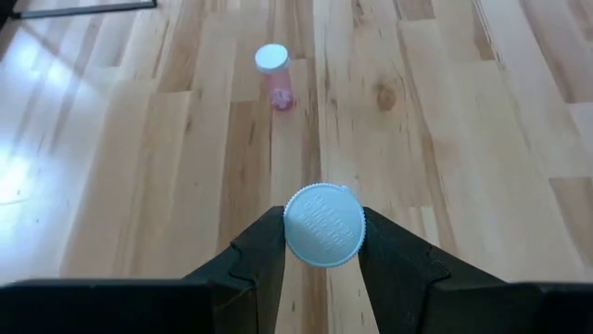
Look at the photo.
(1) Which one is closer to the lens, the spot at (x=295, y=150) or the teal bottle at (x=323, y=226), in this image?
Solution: I'd say the teal bottle at (x=323, y=226).
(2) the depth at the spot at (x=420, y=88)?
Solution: Its depth is about 28.7 cm.
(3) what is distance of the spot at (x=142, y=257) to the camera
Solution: It's roughly 24.5 cm from the lens.
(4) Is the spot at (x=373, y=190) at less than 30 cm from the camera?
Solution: yes
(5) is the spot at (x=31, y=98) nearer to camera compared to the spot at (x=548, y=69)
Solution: no
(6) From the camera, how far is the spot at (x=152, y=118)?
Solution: 30.4 cm or so.
